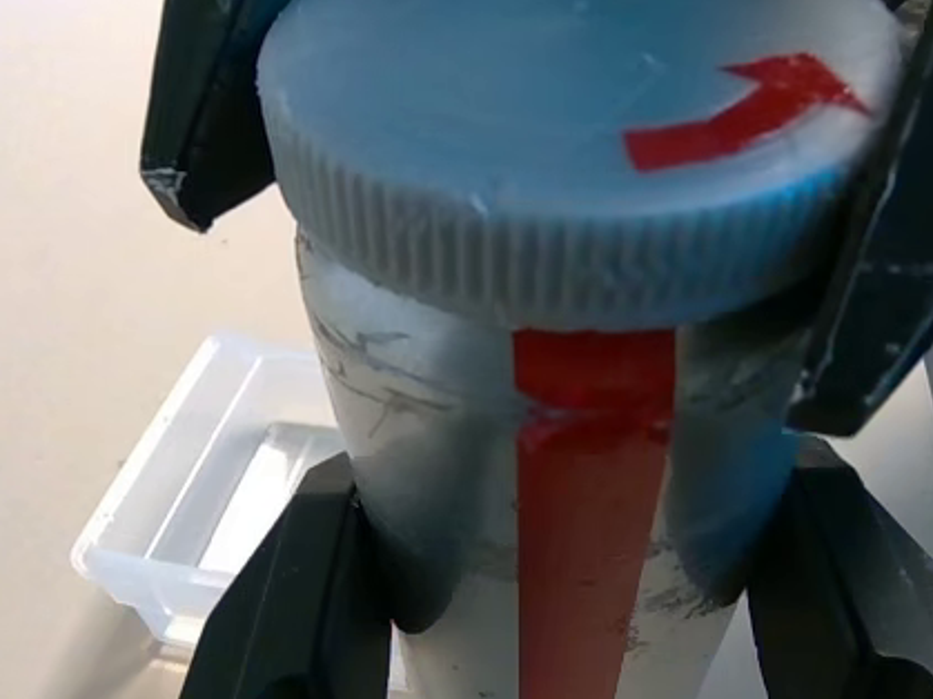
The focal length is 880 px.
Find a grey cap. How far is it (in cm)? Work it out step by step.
Location: (553, 112)
Opposite edges: (266, 113), (878, 113)
Apparent size = 878 − 266 = 612 px
Physical size ≈ 4.6 cm
Distance = focal length × physical size ÷ apparent size = 880 × 4.6 ÷ 612 = 6.6 cm
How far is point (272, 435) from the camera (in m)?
0.299
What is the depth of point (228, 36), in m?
0.087
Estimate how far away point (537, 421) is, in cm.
7.3
